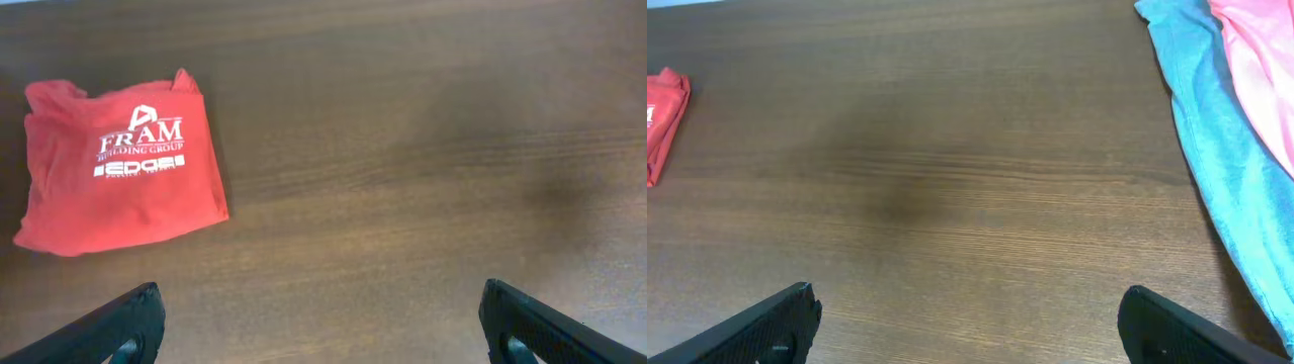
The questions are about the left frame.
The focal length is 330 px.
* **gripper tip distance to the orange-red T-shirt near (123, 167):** 35.5 cm
